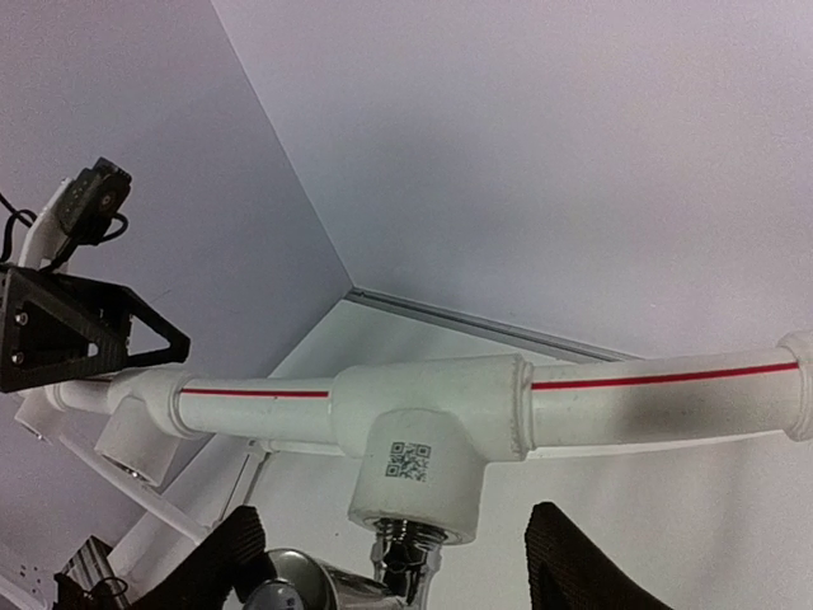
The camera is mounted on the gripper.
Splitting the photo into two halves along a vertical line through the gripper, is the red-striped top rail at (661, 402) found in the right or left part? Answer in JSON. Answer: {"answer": "right"}
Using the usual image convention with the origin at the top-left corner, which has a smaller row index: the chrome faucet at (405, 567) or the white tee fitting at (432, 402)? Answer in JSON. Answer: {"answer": "the white tee fitting"}
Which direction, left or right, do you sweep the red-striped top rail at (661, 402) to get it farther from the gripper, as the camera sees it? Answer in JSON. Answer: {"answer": "right"}
